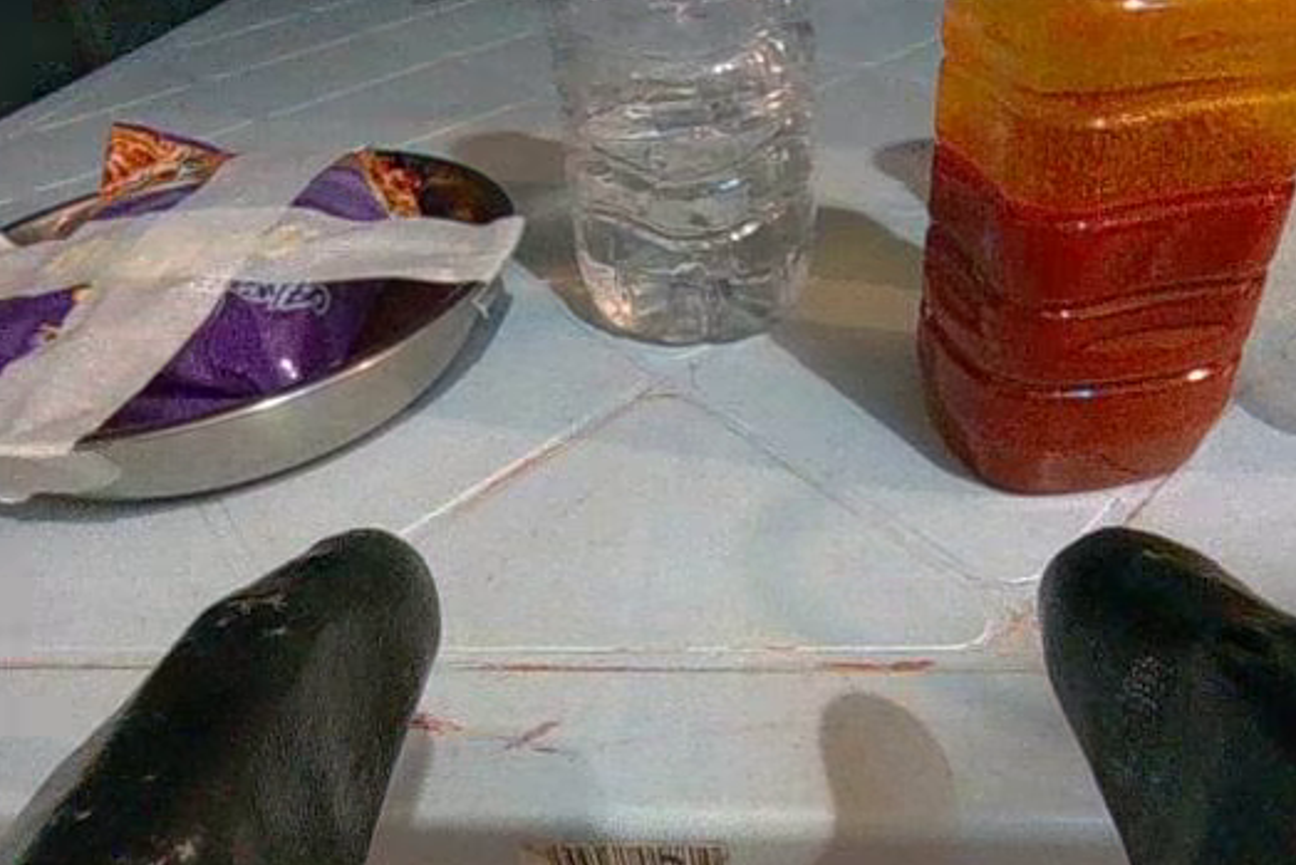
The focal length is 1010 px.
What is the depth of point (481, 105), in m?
0.449
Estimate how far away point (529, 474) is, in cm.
21.9
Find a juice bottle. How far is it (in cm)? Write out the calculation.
Position in the image: (1138, 219)
Edges: (930, 198), (1288, 225)
Size in the image = sqrt((1288 - 930)**2 + (225 - 198)**2) = 359 px
Physical size ~ 5.9 cm
Distance = focal length * physical size / size in the image = 1010 * 5.9 / 359 = 16.6 cm
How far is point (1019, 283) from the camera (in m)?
0.173
